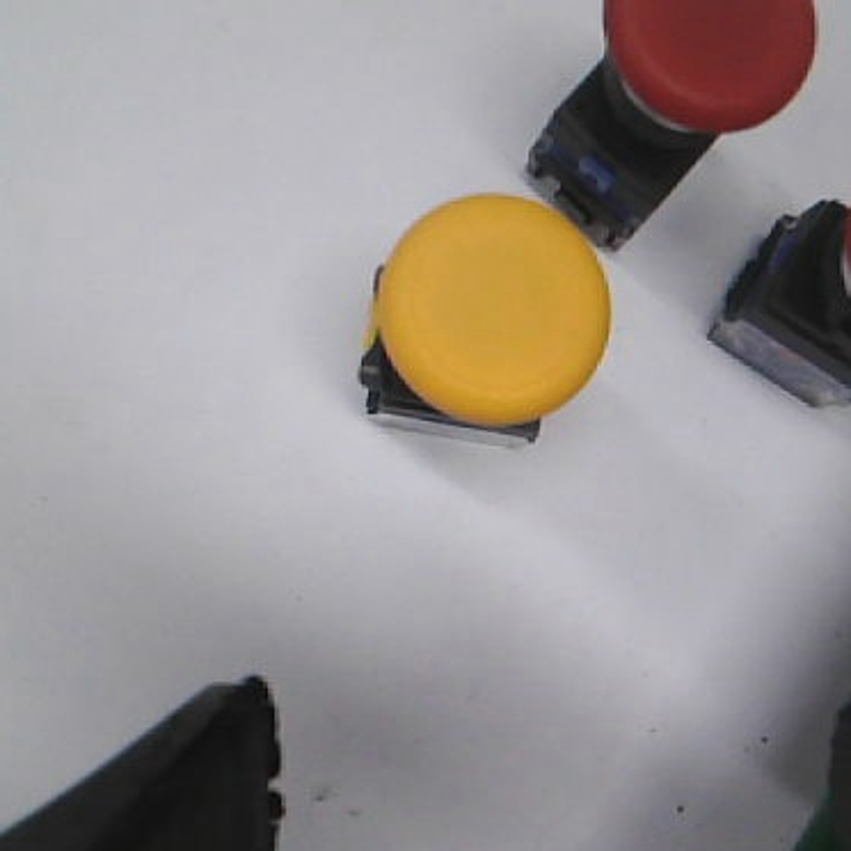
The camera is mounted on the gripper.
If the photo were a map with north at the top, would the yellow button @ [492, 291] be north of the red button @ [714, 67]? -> no
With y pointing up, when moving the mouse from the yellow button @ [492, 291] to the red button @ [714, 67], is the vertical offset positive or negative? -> positive
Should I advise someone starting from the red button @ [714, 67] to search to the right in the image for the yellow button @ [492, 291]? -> no
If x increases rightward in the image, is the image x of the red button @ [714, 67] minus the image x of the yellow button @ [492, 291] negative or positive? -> positive
